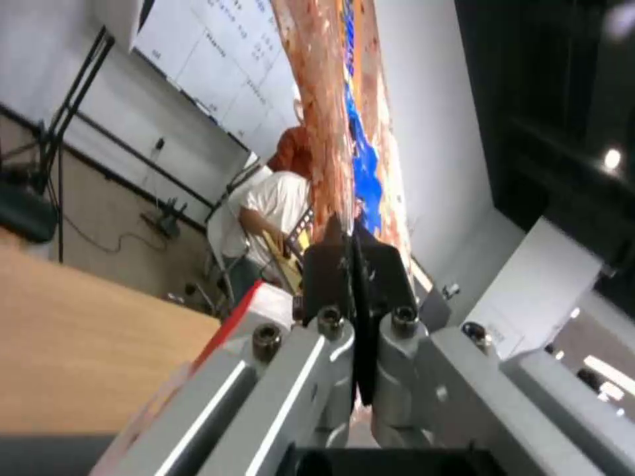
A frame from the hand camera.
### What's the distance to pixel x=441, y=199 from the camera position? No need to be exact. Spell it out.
five hundred twenty-two centimetres

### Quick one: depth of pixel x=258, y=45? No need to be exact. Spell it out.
two hundred sixty-eight centimetres

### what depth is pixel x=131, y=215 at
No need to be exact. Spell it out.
two hundred sixty-two centimetres

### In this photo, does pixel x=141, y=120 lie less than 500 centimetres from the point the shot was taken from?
yep

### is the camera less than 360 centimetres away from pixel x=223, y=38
yep

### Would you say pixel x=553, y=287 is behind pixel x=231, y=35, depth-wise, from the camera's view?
yep

